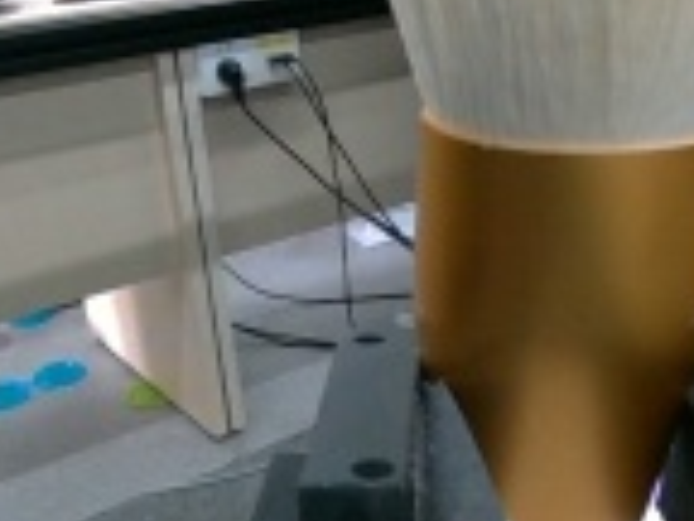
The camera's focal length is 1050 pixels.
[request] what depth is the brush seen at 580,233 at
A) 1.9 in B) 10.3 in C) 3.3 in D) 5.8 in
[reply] C
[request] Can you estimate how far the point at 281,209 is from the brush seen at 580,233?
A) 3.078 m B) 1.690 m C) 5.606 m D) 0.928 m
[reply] B
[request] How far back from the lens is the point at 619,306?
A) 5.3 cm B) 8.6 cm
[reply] B
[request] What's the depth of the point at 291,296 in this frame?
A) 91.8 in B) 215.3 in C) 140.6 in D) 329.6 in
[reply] A
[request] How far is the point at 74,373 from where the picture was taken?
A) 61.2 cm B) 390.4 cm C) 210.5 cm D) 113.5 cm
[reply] C
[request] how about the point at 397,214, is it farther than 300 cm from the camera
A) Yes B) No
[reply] B
